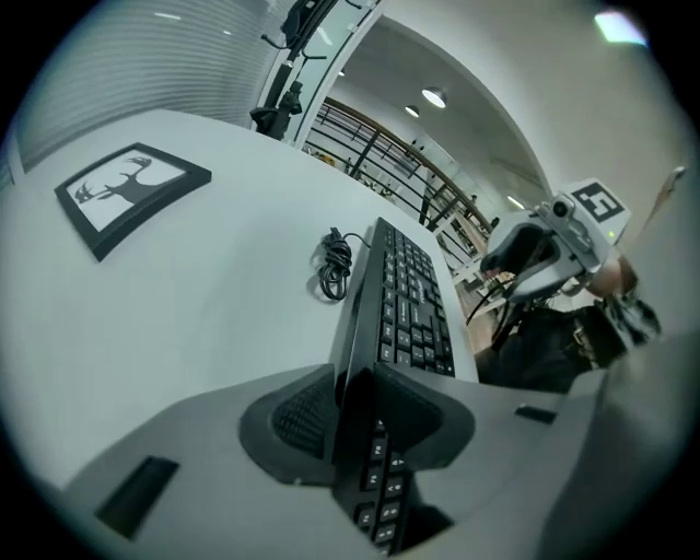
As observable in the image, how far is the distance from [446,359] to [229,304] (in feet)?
0.701

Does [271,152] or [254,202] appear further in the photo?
[271,152]

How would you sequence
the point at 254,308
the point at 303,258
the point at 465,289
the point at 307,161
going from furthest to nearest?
the point at 465,289 > the point at 307,161 > the point at 303,258 > the point at 254,308

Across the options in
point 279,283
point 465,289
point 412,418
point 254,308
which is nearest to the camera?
point 412,418

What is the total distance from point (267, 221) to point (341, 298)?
119mm

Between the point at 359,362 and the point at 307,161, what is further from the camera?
the point at 307,161

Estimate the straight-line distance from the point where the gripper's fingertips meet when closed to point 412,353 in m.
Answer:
0.060

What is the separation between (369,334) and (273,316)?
0.078m

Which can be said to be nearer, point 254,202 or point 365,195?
point 254,202

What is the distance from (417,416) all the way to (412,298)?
0.132 meters

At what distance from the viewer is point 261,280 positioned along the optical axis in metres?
0.128

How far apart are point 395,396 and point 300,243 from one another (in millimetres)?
163

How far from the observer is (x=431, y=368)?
0.143 m

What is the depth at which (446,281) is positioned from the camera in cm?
30.9

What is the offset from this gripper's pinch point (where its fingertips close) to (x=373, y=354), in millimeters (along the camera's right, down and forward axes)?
(11, 6, 18)

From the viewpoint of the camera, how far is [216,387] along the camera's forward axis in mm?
73

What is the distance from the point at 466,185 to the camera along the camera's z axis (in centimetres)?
464.2

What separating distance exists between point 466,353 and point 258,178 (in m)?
0.415

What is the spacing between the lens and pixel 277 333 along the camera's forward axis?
114mm

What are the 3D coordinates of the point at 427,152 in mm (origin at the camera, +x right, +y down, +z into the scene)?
(2586, -4398, 4371)

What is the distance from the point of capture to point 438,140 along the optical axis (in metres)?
3.940

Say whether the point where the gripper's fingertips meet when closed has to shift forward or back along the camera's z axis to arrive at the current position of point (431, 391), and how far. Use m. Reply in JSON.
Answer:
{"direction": "back", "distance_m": 0.048}

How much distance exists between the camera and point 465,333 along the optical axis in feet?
0.808

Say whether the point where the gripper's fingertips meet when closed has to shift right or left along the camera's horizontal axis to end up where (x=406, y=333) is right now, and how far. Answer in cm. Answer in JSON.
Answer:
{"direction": "right", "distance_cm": 4.5}

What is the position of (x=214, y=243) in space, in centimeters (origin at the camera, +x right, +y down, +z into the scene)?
(-12.1, -3.5, 12.0)

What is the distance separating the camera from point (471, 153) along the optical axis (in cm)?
373.7

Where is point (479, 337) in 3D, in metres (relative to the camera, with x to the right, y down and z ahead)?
(1.883, 0.799, 1.963)
